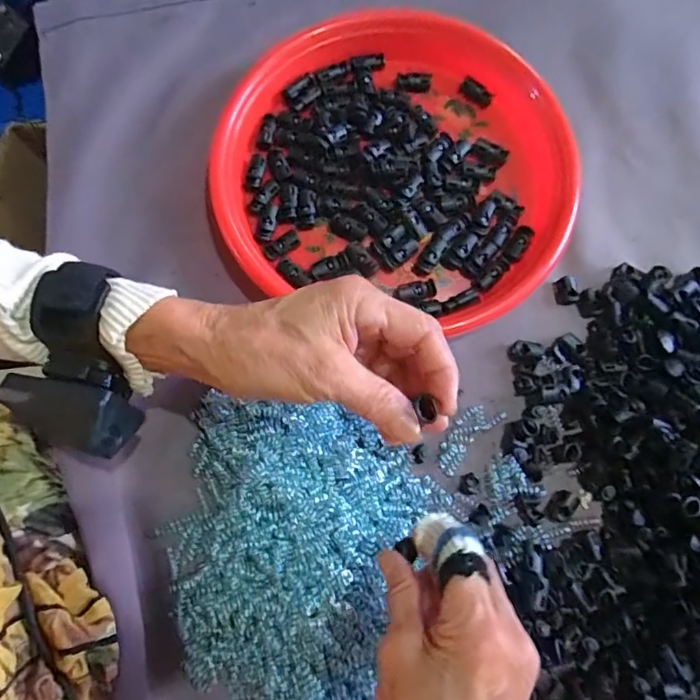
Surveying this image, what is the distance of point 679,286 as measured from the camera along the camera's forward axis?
0.372 meters

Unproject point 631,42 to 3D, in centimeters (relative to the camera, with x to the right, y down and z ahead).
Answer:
(22.6, -24.7, 42.9)

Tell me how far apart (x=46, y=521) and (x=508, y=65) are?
17.51 inches

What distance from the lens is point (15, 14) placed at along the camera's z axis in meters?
0.732

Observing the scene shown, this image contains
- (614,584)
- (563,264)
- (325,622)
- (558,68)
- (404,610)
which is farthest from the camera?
(558,68)

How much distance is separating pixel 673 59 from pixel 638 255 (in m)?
0.169

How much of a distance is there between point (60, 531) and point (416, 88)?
1.308ft

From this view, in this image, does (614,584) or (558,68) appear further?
(558,68)

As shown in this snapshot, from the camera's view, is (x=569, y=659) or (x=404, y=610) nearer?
(x=404, y=610)

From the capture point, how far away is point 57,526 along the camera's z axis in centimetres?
30.1

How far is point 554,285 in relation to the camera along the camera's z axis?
38.3 centimetres

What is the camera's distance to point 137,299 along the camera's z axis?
0.246 meters

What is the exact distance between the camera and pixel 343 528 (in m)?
0.318

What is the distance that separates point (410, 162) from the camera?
1.275ft

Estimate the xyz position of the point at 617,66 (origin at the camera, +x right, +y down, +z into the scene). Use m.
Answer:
(0.214, -0.226, 0.426)

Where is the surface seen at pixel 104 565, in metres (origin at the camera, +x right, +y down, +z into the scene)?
(-0.146, 0.129, 0.306)

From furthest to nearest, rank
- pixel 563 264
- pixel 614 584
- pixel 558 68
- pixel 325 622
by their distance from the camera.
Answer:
1. pixel 558 68
2. pixel 563 264
3. pixel 614 584
4. pixel 325 622

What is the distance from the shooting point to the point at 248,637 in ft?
1.014

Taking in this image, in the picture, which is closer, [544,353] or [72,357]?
[72,357]

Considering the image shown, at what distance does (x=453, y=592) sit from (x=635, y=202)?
1.077 ft

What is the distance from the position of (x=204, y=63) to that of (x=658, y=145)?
36.8 cm

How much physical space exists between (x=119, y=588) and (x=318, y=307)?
0.215 meters

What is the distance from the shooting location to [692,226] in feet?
1.322
